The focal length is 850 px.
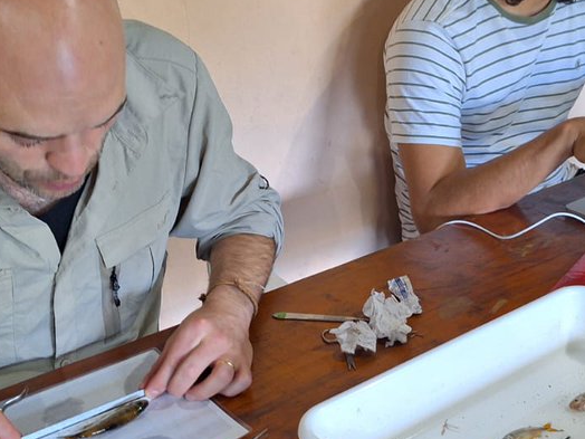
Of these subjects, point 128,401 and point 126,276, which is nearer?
point 128,401

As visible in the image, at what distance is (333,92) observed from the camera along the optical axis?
1.86m

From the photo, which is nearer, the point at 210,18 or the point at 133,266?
the point at 133,266

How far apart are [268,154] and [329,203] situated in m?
0.23

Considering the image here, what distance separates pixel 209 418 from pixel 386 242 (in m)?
1.21

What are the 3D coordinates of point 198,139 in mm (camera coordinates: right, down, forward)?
(-142, -123, 1308)

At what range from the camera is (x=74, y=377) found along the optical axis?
1069 mm

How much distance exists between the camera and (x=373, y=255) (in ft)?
4.33

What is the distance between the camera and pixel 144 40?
4.15 ft

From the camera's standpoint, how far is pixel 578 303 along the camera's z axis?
107cm

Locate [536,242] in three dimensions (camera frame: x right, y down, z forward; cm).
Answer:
(39, 4, 134)

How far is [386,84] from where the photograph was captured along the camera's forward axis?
1754mm

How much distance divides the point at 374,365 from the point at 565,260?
414 millimetres

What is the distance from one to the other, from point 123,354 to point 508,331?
19.4 inches

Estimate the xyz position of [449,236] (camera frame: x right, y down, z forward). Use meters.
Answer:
(0.26, 0.03, 1.37)

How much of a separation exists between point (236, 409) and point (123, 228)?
0.35m

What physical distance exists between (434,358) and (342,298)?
0.26 metres

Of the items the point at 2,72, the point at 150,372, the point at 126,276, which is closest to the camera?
the point at 2,72

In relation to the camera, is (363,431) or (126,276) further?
(126,276)

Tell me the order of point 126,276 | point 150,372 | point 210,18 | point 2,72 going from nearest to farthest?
point 2,72, point 150,372, point 126,276, point 210,18

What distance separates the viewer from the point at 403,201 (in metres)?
1.89

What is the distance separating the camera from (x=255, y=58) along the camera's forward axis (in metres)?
1.71

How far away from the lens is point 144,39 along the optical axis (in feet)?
4.15
